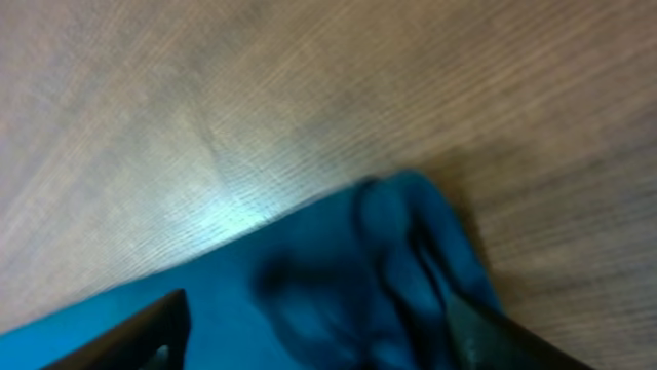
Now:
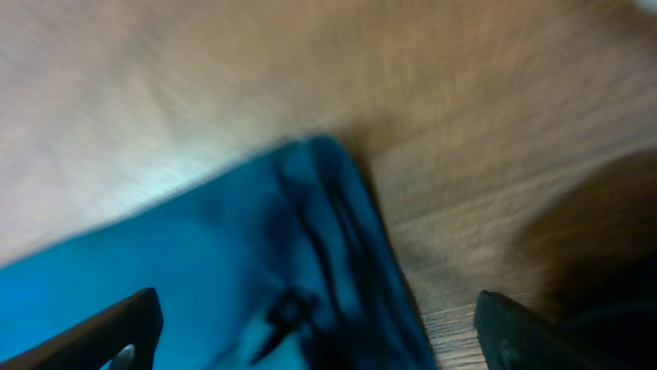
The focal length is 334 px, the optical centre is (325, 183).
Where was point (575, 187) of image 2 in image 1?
out of view
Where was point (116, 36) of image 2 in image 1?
[159, 73]
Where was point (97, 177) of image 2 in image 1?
[142, 224]
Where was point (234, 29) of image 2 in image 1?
[292, 56]
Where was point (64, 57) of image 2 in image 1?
[107, 99]
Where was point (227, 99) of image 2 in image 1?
[286, 136]
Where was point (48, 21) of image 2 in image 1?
[92, 63]
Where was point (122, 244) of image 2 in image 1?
hidden
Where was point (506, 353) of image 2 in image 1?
on the gripper
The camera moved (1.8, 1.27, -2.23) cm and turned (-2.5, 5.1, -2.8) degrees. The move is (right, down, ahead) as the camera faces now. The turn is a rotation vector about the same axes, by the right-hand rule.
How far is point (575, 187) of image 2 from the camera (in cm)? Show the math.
In image 1: out of view, so can't triangulate
Depth by eye ≈ 9.8 cm
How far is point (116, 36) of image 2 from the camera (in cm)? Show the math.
In image 1: (159, 73)
Lens distortion: small
With the camera's turn undone = (159, 73) rotated by (2.5, -5.1, 2.8) degrees = (123, 41)
Parallax in x = 123 − 116 = 7 px, too small to triangulate
Depth by eye ≈ 17.1 cm
